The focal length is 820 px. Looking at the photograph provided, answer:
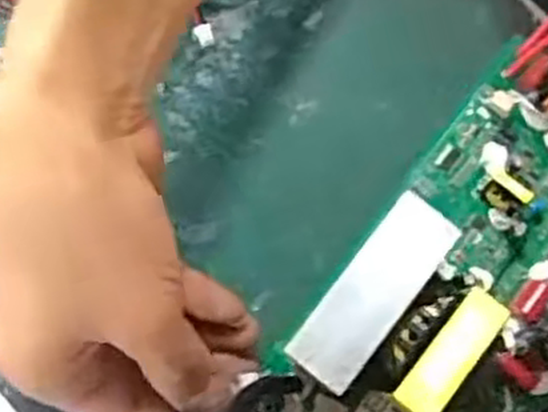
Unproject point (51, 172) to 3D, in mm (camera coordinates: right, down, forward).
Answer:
(-60, -9, 222)

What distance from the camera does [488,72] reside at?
347mm

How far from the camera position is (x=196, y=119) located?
13.40 inches

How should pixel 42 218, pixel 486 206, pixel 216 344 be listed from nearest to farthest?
pixel 42 218, pixel 216 344, pixel 486 206

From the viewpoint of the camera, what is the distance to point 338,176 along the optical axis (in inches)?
13.47

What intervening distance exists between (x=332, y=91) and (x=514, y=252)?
99 mm

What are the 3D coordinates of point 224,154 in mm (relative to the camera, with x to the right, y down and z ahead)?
(-20, -22, 338)

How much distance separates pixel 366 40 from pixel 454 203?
3.13 inches

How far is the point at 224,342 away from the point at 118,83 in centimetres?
10.8

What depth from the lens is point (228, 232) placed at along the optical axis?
33.4 cm

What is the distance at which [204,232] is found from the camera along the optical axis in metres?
0.333

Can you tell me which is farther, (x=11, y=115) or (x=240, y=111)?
(x=240, y=111)

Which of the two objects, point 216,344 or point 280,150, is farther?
point 280,150

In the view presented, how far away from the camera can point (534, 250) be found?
1.088 feet

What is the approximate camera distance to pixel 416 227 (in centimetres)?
28.0

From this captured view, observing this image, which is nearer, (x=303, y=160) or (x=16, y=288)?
(x=16, y=288)

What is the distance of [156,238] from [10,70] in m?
0.064

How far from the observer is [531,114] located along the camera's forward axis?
339 mm

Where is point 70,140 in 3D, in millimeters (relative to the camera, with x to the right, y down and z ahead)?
(-56, -18, 226)

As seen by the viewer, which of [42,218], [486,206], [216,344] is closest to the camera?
[42,218]

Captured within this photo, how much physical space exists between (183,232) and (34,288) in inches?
4.23

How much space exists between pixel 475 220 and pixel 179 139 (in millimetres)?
125

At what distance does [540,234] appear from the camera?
0.334 m
